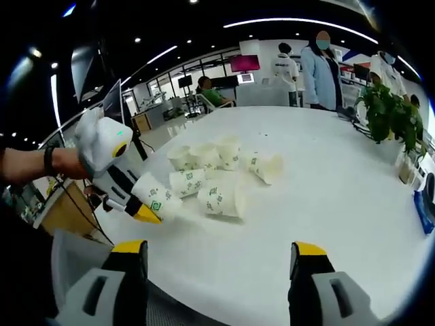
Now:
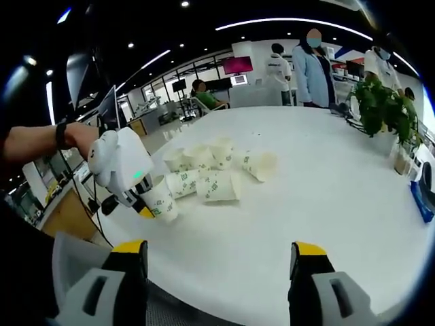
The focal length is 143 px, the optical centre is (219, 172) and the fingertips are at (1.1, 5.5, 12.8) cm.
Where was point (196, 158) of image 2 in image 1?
[201, 157]
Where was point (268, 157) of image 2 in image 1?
[276, 160]
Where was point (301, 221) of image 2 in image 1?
[306, 226]
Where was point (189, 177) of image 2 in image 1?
[194, 177]
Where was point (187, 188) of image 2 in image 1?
[192, 188]
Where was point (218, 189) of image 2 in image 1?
[224, 191]
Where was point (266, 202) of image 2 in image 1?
[272, 206]
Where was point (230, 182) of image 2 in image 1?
[236, 184]
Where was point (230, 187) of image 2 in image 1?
[235, 190]
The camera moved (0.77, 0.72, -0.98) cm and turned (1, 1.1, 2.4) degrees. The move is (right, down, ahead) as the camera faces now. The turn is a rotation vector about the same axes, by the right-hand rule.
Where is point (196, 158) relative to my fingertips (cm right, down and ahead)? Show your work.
Match in image 1: (201, 157)
Lens distortion: small
Without the rotation = (201, 157) rotated by (-1, -1.1, -2.4) degrees = (198, 160)
Shift in x = 198 − 196 = 2 px, too small to triangulate
Depth by eye ≈ 36.3 cm
Right of the camera = (x − centre x) × depth / focal length = (196 − 219) × 36.3 / 143 = -5.8 cm
Down from the camera = (y − centre y) × depth / focal length = (158 − 172) × 36.3 / 143 = -3.6 cm
From the fingertips = (right, down, depth) − fingertips = (-5.8, -3.6, 36.3) − (1.1, 5.5, 12.8) = (-6.9, -9.1, 23.5) cm
Between the fingers? no
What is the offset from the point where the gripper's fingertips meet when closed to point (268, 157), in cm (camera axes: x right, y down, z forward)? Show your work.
Match in image 1: (276, 160)
Lens distortion: small
Without the rotation = (276, 160) rotated by (-1, -1.1, -2.4) degrees = (272, 160)
Shift in x = 272 − 268 = 4 px, too small to triangulate
Depth by eye ≈ 33.9 cm
Right of the camera ≈ 12.4 cm
Down from the camera ≈ -3.6 cm
From the fingertips = (right, down, depth) − fingertips = (12.4, -3.6, 33.9) − (1.1, 5.5, 12.8) = (11.3, -9.1, 21.1) cm
Between the fingers? no
